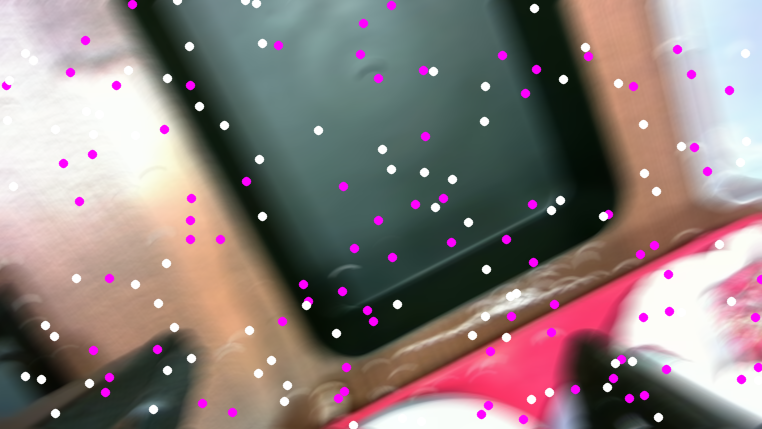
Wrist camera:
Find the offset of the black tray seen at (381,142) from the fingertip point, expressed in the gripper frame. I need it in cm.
0.1 cm to the right; 1.2 cm up; 14.8 cm forward.
